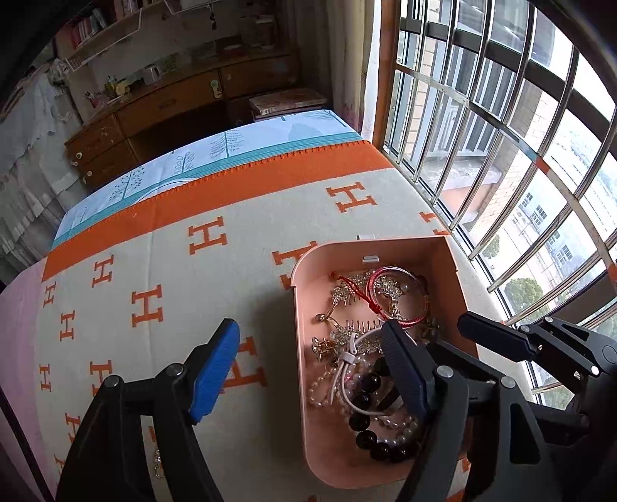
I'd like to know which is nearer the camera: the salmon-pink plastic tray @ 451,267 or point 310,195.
The salmon-pink plastic tray @ 451,267.
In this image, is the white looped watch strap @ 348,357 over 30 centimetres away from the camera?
no
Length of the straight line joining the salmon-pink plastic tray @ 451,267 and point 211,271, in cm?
My estimate is 22 centimetres.
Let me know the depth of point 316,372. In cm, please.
The depth is 17 centimetres.
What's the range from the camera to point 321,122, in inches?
15 inches.
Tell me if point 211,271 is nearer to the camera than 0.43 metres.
yes
